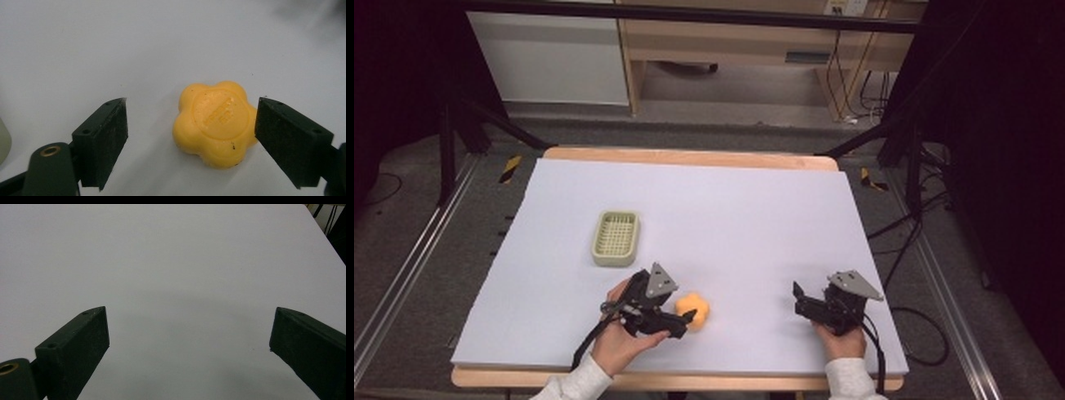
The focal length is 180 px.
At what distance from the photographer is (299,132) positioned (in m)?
0.07

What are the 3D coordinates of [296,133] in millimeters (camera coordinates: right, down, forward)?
(48, 14, 69)

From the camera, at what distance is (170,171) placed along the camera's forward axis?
0.13 m

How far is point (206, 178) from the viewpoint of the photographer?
13.1cm

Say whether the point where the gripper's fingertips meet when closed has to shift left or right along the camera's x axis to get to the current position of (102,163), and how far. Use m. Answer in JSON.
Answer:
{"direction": "left", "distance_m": 0.037}

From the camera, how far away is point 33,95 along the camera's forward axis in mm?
167

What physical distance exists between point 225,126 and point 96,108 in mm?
113

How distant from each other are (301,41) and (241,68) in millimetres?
84

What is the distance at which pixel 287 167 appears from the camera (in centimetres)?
7.3

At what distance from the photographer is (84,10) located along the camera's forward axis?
0.23 meters

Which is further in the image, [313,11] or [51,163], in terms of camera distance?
[313,11]

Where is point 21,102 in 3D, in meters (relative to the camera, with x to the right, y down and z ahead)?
(-0.141, 0.004, 0.163)

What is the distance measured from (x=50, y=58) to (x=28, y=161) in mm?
106

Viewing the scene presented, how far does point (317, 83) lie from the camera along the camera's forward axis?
0.17m

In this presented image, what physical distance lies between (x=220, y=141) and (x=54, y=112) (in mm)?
145

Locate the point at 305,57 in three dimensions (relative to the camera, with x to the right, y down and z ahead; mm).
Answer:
(140, -43, 186)

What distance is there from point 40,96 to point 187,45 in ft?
0.51

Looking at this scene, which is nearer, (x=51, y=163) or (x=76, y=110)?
(x=51, y=163)

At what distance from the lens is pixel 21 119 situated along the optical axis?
0.509ft

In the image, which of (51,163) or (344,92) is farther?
(344,92)

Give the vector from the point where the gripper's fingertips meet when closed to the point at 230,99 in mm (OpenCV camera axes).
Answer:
(30, -6, 8)

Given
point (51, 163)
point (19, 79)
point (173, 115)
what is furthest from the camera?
point (19, 79)

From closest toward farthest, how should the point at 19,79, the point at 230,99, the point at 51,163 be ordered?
the point at 51,163
the point at 230,99
the point at 19,79

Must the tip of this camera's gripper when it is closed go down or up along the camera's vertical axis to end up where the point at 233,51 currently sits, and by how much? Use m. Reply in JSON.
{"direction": "up", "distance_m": 0.057}

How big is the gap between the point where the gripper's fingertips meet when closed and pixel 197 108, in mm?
8

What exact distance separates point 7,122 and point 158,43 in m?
0.16

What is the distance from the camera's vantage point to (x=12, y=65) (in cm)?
18.5
